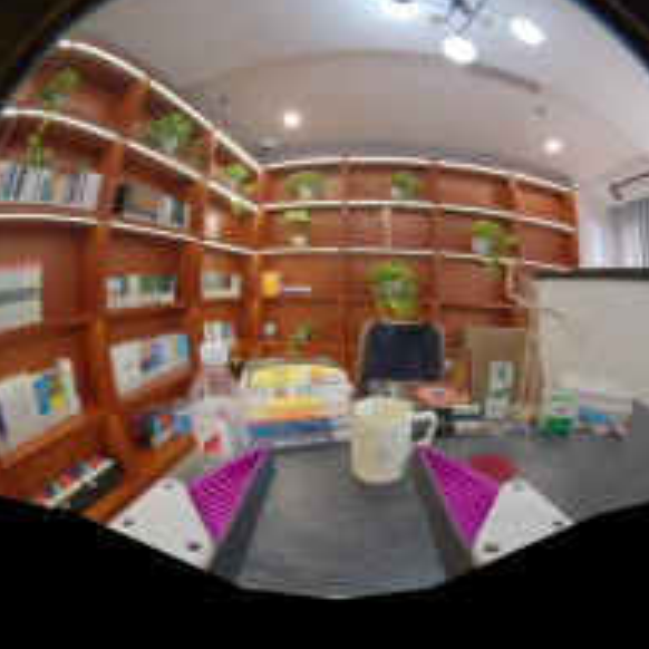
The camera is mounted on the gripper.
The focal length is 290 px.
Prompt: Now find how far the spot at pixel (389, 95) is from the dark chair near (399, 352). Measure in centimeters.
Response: 183.0

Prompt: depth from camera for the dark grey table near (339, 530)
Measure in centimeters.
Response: 28.5

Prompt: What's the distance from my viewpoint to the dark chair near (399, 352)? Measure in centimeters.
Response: 117.7

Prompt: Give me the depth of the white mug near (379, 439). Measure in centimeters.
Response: 36.7

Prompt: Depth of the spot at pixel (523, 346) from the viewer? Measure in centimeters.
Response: 110.1

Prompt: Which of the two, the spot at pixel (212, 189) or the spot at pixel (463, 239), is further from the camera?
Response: spot at pixel (463, 239)

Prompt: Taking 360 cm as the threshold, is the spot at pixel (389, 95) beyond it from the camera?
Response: no

